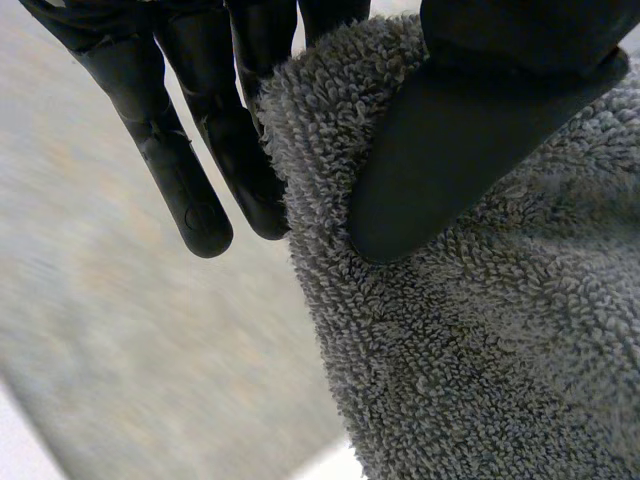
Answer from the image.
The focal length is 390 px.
distance from the surface at (116,448) to the surface at (25,28) is roughly 61.9 cm
The photo places the surface at (116,448) at a depth of 55.8 cm.
The distance between the lens and the surface at (25,28) is 56.3 cm.
